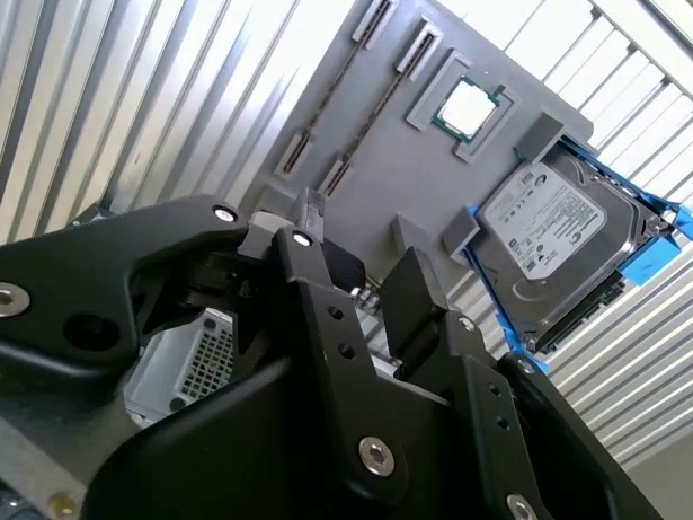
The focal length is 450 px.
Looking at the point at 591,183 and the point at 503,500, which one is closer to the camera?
the point at 503,500

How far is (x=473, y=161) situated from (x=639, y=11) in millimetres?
147

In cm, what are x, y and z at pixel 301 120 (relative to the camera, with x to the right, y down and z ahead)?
(-3.4, -10.6, 33.8)

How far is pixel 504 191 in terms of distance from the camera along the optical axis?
34.9 centimetres

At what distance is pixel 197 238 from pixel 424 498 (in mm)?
64

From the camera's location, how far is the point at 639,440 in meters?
0.54

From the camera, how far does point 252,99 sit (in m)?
0.33

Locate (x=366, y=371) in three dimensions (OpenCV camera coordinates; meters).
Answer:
(0.004, 0.019, 0.078)

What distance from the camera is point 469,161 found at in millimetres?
344

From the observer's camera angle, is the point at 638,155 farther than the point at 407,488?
Yes

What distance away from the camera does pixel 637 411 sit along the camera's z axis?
516mm

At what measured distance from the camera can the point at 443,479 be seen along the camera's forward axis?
2.89 inches

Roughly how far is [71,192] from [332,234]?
0.736 feet

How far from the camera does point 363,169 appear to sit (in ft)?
1.17

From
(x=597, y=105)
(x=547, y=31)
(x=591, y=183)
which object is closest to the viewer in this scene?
(x=591, y=183)

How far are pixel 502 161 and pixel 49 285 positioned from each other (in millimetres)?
344

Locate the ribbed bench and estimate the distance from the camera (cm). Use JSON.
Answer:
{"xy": [95, 97], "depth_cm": 33.2}

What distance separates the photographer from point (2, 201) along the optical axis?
14.77 inches
